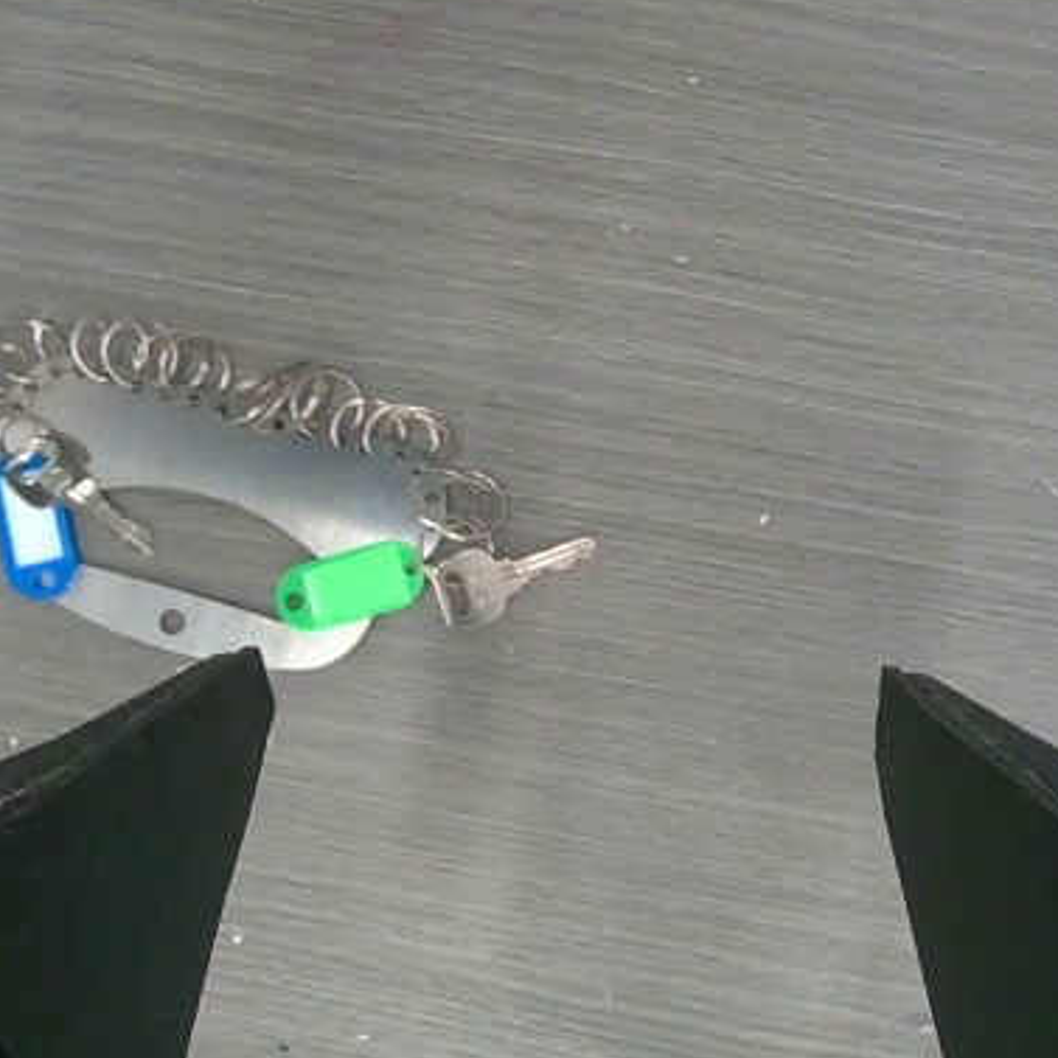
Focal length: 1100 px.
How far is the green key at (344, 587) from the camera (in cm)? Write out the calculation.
Actual size ~ 4.8 cm
Edges: (276, 604), (423, 569)
Apparent size = sqrt((423 - 276)**2 + (604 - 569)**2) = 151 px
Depth = focal length * actual size / apparent size = 1100 * 4.8 / 151 = 35.0 cm
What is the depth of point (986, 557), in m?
0.351
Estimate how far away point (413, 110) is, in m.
0.369
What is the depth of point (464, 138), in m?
0.368
